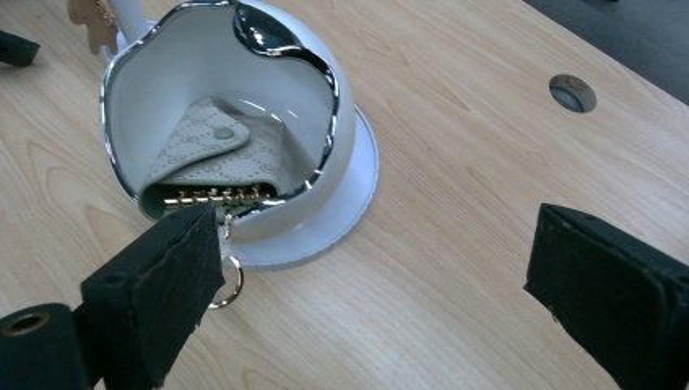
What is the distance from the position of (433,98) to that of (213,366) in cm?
27.2

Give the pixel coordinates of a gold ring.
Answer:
[228,285]

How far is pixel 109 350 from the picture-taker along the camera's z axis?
60mm

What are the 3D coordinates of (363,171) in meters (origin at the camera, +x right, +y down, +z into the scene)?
(0.014, -0.017, 0.264)

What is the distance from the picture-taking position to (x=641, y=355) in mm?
64

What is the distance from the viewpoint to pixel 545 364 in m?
0.233

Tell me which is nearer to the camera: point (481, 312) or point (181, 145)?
point (181, 145)

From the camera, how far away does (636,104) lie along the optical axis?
35.5 centimetres

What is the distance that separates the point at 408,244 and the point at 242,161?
0.137m

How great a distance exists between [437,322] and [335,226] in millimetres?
94

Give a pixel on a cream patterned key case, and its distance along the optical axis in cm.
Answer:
(216, 153), 17.4 cm

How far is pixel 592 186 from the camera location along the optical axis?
302mm

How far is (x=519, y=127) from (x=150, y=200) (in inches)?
11.87

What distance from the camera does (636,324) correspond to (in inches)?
2.52

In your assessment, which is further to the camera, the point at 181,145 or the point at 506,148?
the point at 506,148

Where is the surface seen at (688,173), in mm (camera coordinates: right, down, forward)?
(316, -20, 323)

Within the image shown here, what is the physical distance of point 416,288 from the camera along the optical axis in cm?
24.4

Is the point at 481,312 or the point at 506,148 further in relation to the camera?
the point at 506,148

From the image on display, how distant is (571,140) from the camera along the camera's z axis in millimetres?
322
